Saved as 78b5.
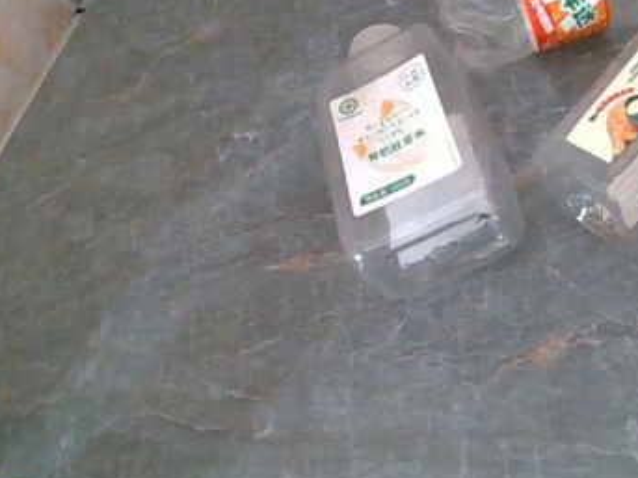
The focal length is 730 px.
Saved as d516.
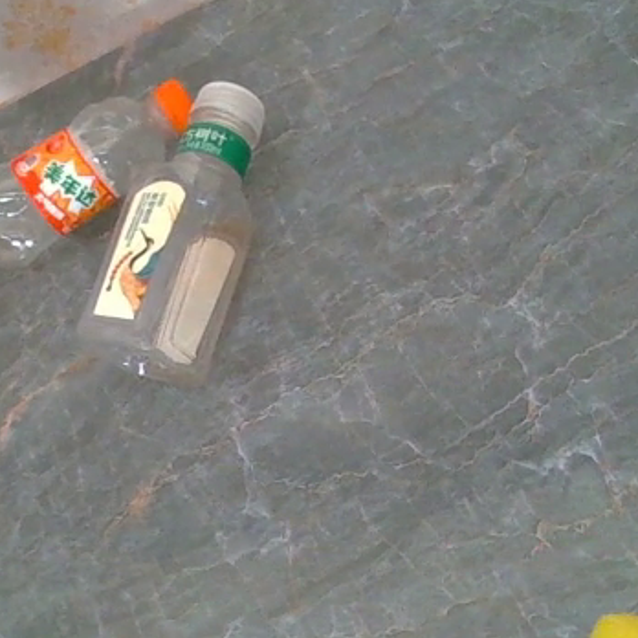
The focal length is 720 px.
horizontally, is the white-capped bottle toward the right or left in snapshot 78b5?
right
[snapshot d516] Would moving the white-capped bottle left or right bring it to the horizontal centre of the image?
right
